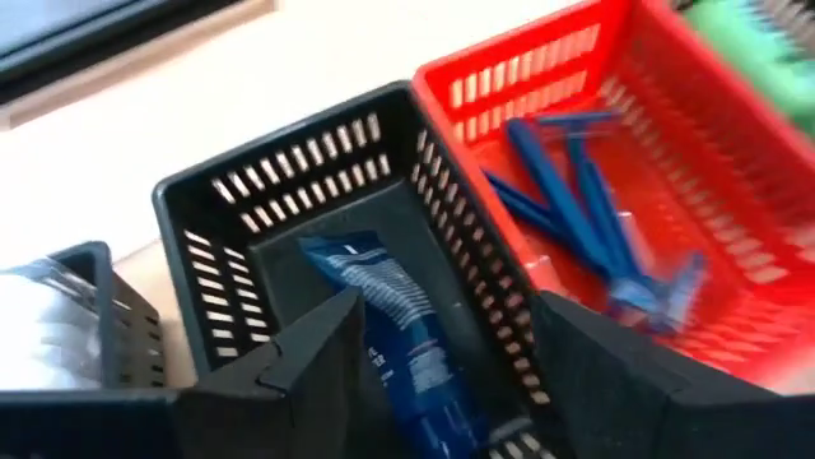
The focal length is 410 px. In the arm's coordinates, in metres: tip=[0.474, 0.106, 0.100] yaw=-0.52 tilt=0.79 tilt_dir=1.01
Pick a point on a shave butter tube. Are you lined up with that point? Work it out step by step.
Shave butter tube: pixel (442, 422)
Going straight down, the gripper lands at: (433, 340)
Offset right in the image: about 0.003 m
Offset up in the image: about -0.027 m
Image right, in the arm's axes = (cos(yaw), sin(yaw)) = (cos(-0.52), sin(-0.52)) = (0.868, -0.497)
Image up, in the arm's axes = (-sin(yaw), cos(yaw)) = (0.497, 0.868)
Move = offset right * image right + offset up * image up = 0.003 * (0.868, -0.497) + (-0.027) * (0.497, 0.868) = (-0.011, -0.025) m
Goal = tip + move = (0.474, 0.106) + (-0.011, -0.025) = (0.463, 0.081) m
Length of the move = sqrt((-0.011)^2 + (-0.025)^2) = 0.027 m
Lined up (within 0.02 m)? 0.027 >= 0.02, so no
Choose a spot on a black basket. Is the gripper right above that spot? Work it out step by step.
Black basket: pixel (354, 171)
Going straight down, the gripper lands at: (433, 340)
Offset right in the image: about -0.035 m
Offset up in the image: about 0.080 m
Image right, in the arm's axes = (cos(yaw), sin(yaw)) = (cos(-0.52), sin(-0.52)) = (0.868, -0.497)
Image up, in the arm's axes = (-sin(yaw), cos(yaw)) = (0.497, 0.868)
Move = offset right * image right + offset up * image up = -0.035 * (0.868, -0.497) + 0.080 * (0.497, 0.868) = (0.009, 0.087) m
Goal = tip + move = (0.474, 0.106) + (0.009, 0.087) = (0.483, 0.193) m
Length of the move = sqrt(0.009^2 + 0.087^2) = 0.087 m
Lined up (within 0.02 m)? 0.087 >= 0.02, so no
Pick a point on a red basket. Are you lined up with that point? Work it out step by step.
Red basket: pixel (706, 163)
Going straight down, the gripper lands at: (433, 340)
Offset right in the image: about 0.120 m
Offset up in the image: about 0.074 m
Image right, in the arm's axes = (cos(yaw), sin(yaw)) = (cos(-0.52), sin(-0.52)) = (0.868, -0.497)
Image up, in the arm's axes = (-sin(yaw), cos(yaw)) = (0.497, 0.868)
Move = offset right * image right + offset up * image up = 0.120 * (0.868, -0.497) + 0.074 * (0.497, 0.868) = (0.141, 0.005) m
Goal = tip + move = (0.474, 0.106) + (0.141, 0.005) = (0.615, 0.111) m
Length of the move = sqrt(0.141^2 + 0.005^2) = 0.141 m
Lined up (within 0.02 m)? 0.141 >= 0.02, so no
